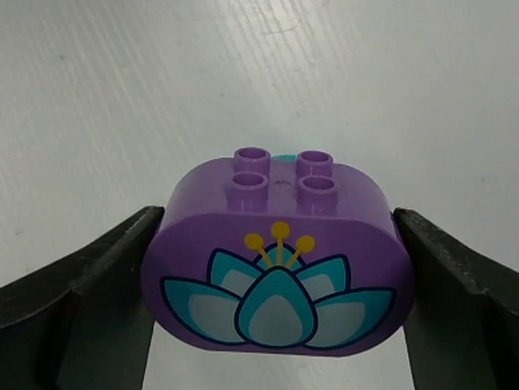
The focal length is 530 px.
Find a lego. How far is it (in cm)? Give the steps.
Pixel: (276, 255)
Edge pixels: (151, 244), (408, 257)
Apparent size = sqrt((408 - 151)^2 + (257 - 244)^2) = 257 px
True size: about 5.7 cm
Distance = focal length * true size / apparent size = 530 * 5.7 / 257 = 11.8 cm
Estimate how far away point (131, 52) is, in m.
0.230
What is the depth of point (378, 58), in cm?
25.1
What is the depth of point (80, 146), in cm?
22.6
